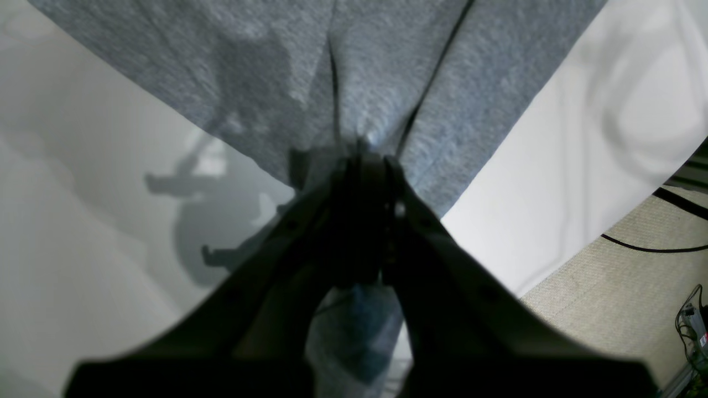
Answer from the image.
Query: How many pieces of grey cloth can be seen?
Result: There is one piece of grey cloth.
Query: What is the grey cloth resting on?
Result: The grey cloth is on a white table.
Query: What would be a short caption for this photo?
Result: Gripper over grey cloth on white table
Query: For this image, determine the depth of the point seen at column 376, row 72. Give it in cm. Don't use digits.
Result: sixteen centimetres
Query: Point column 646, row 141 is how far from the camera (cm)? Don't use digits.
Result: twenty-four centimetres
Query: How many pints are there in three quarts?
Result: Six pints
